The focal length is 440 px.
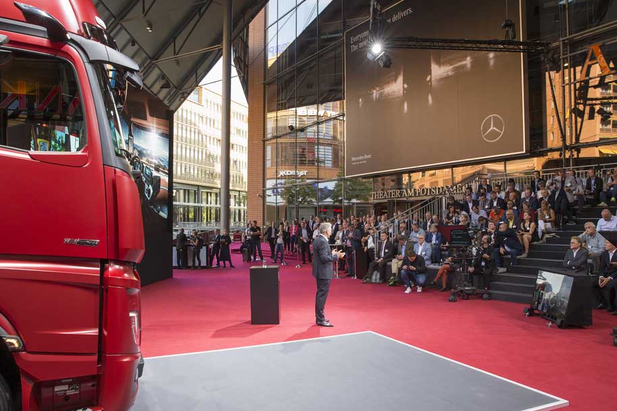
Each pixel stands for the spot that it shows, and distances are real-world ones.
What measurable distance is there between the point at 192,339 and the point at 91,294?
404 centimetres

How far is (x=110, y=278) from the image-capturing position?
2.76 m

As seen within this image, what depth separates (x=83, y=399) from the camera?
270cm

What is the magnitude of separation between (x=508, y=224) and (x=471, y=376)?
23.5 feet

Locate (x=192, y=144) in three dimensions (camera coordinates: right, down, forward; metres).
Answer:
(-13.95, -7.34, 53.04)

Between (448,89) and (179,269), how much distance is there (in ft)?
39.2

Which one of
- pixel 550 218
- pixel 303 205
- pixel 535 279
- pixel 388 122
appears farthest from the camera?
pixel 303 205

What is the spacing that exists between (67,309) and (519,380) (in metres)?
4.37

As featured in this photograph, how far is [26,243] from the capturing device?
2.61 m

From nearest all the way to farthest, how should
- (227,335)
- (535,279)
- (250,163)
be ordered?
1. (227,335)
2. (535,279)
3. (250,163)

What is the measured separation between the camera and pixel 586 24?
13441mm

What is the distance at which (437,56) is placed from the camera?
16.1 metres

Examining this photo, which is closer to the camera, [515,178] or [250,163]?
[515,178]

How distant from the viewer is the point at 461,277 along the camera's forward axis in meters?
10.1

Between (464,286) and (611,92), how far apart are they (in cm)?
830

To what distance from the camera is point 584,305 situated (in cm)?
693

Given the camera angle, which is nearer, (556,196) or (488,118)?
(556,196)

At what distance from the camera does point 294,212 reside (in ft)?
82.9

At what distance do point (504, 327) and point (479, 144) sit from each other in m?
8.87

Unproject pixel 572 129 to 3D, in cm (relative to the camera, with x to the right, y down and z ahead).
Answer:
(816, -234, 1376)

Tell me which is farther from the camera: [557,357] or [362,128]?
[362,128]

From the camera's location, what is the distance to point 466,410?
3766 millimetres

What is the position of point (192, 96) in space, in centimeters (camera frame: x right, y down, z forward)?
(-1304, -1220, 4933)
